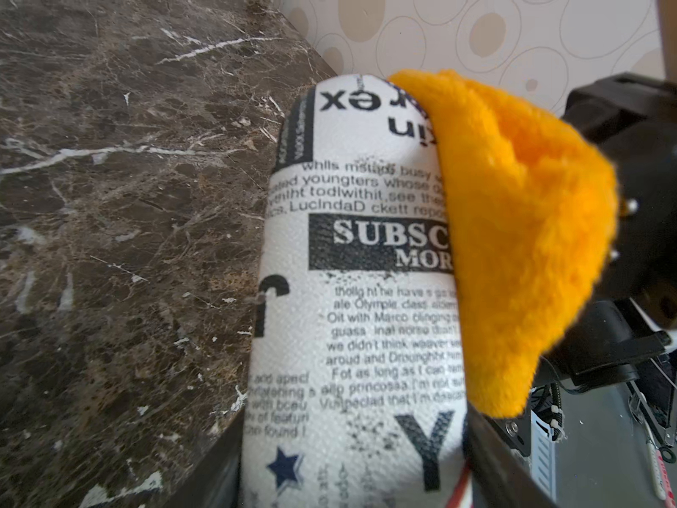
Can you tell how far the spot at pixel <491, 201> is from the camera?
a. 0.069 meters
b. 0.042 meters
a
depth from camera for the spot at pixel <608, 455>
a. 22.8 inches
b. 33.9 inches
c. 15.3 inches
c
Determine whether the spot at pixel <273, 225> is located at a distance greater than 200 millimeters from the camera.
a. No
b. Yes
a
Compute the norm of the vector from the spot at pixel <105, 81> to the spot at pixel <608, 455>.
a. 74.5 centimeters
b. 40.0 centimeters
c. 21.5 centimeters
a
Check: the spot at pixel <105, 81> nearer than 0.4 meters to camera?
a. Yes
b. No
a
